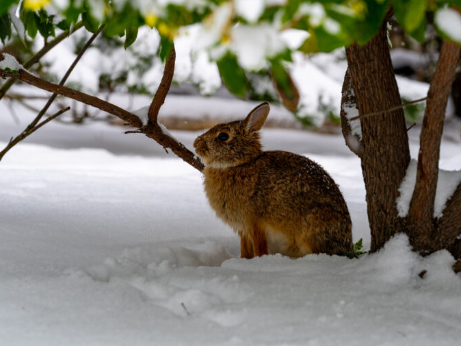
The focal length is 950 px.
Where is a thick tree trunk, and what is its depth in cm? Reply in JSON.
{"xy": [379, 133], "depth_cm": 140.0}
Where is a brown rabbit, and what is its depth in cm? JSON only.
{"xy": [271, 194], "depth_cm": 156.0}
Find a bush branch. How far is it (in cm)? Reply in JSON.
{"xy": [1, 157], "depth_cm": 159.0}
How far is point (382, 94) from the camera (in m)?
1.388
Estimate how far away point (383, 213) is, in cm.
140.9
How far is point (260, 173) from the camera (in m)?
1.601
